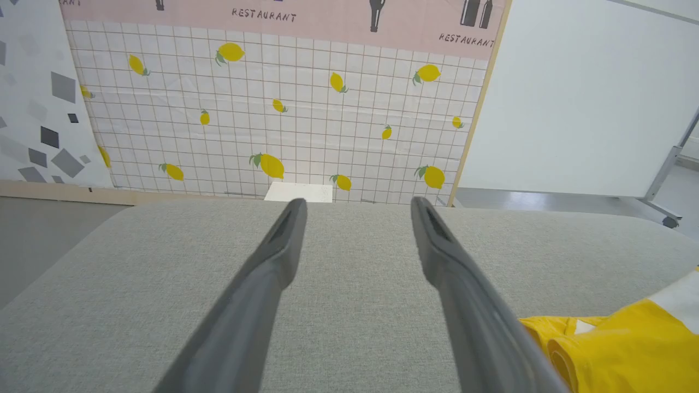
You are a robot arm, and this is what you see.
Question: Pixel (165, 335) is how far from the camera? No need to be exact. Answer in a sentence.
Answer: The depth at pixel (165, 335) is 9 in.

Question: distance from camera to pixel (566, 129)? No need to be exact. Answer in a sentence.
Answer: The depth of pixel (566, 129) is 44 in.

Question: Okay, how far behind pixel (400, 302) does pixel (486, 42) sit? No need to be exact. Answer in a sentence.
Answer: The depth of pixel (486, 42) exceeds that of pixel (400, 302) by 20 in.

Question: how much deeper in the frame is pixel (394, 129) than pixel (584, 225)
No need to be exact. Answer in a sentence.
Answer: Pixel (394, 129) sits deeper in the scene than pixel (584, 225), by 17 in.

